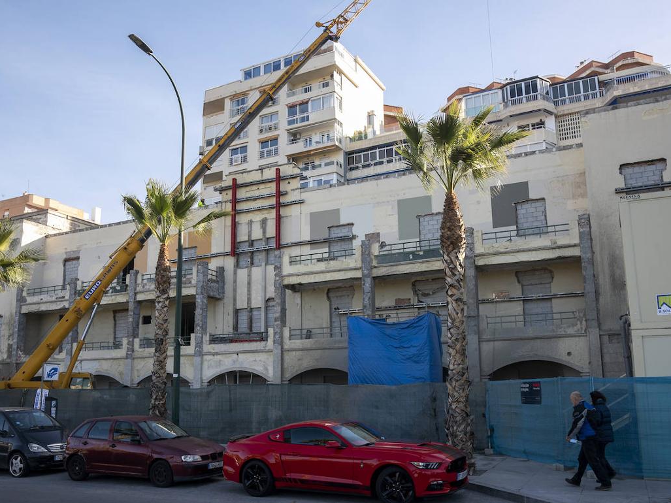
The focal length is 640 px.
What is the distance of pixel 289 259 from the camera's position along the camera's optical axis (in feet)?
104

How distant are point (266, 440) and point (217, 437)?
7796 mm

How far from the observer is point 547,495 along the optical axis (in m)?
10.8

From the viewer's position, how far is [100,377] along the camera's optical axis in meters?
37.7

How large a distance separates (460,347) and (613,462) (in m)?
3.86

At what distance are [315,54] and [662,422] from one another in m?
49.0

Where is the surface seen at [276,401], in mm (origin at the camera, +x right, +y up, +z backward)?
(-1743, -4448, -18884)

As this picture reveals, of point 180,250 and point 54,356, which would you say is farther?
point 54,356

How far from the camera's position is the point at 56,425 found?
16.1m

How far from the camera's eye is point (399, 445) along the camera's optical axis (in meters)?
11.3

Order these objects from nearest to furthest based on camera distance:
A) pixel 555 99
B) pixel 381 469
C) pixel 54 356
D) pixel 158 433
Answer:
pixel 381 469 → pixel 158 433 → pixel 54 356 → pixel 555 99

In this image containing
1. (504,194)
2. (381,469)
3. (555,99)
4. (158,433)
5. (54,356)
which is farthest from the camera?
(555,99)

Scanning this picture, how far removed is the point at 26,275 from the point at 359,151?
32662 mm

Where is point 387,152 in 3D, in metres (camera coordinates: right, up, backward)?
(4.46, 8.43, -54.04)

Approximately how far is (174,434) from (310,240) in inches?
813

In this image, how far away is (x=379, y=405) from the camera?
17.3 meters

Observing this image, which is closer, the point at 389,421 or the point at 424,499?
the point at 424,499

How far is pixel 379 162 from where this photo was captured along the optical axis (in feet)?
178

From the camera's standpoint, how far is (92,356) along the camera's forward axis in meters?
35.1

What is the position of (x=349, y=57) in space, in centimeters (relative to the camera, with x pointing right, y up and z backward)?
(132, 1765, -5786)

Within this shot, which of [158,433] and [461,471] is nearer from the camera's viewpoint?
[461,471]

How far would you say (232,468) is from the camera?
12348 mm

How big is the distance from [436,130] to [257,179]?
72.8ft
